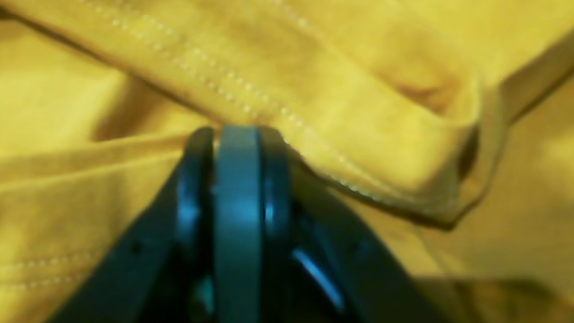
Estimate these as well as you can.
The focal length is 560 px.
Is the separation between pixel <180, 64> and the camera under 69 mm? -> No.
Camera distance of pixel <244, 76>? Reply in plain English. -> About 134 mm.
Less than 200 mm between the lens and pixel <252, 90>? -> Yes.
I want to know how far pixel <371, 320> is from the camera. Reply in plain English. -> Approximately 69 mm.
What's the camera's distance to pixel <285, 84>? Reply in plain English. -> I'd say 133 mm.
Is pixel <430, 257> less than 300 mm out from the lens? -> Yes.
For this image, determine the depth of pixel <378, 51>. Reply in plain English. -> I'd estimate 135 mm.
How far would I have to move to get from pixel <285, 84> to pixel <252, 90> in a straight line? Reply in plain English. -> Straight line: 8 mm.
